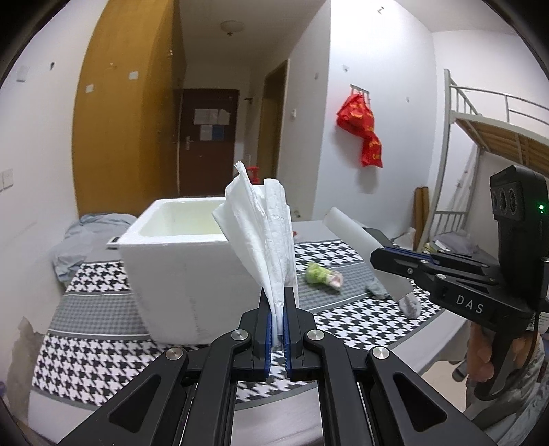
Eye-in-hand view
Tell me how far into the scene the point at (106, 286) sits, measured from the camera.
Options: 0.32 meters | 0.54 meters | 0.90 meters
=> 0.32 meters
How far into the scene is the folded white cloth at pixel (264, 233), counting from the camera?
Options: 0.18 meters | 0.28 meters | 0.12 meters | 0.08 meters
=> 0.12 meters
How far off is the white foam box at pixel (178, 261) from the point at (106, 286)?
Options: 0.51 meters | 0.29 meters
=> 0.29 meters
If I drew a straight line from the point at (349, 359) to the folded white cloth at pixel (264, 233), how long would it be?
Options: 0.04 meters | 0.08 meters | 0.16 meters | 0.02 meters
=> 0.08 meters
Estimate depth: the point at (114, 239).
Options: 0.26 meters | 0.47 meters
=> 0.47 meters
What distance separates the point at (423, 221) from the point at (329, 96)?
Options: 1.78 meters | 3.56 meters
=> 1.78 meters
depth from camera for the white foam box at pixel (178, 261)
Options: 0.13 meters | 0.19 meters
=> 0.19 meters
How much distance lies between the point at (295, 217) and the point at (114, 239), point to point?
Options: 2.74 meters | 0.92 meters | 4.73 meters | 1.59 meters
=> 1.59 meters
